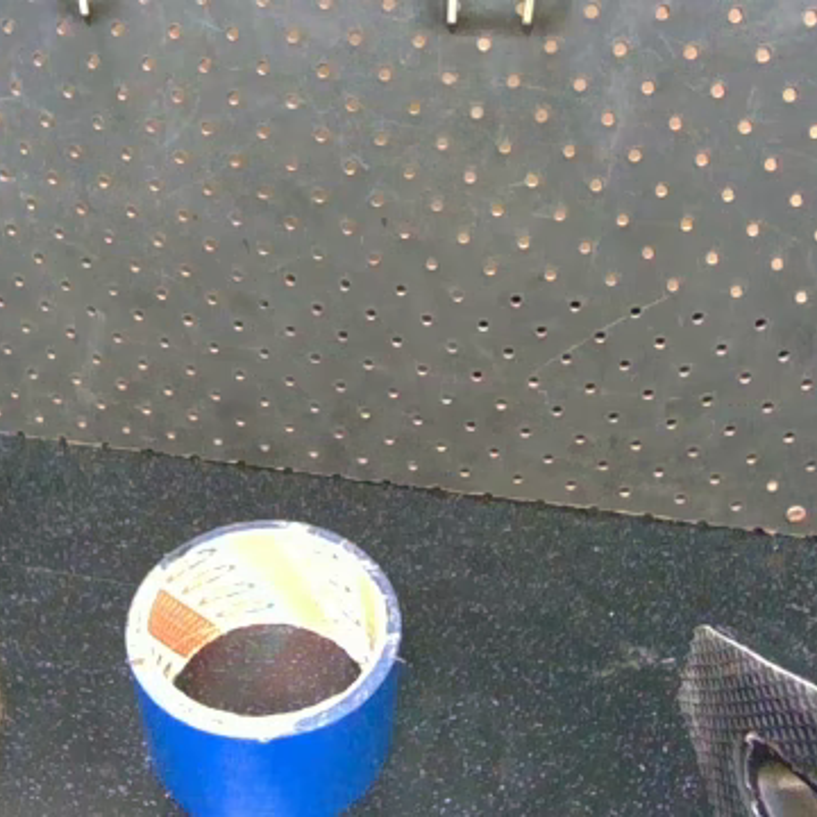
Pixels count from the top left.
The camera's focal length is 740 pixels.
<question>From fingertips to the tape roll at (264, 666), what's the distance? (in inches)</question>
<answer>about 7.6 in</answer>
